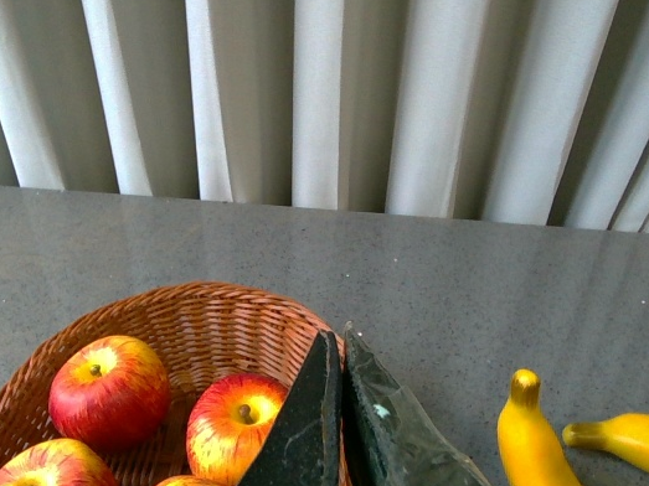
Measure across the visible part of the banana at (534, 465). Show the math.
Real span ≈ 3.8 cm
Edge pixels: (508, 479), (562, 452)
Span in pixels = √((562 − 508)² + (479 − 452)²) = 60 px
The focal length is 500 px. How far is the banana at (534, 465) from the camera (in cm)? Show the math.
Depth = focal length × real span ÷ span in pixels = 500 × 3.8 ÷ 60 = 31.7 cm
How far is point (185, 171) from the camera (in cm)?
70.8
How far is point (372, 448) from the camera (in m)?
0.070
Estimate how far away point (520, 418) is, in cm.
30.9
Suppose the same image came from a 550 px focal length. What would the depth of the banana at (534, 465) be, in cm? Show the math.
Depth = focal length × real span ÷ span in pixels = 550 × 3.8 ÷ 60 = 34.8 cm
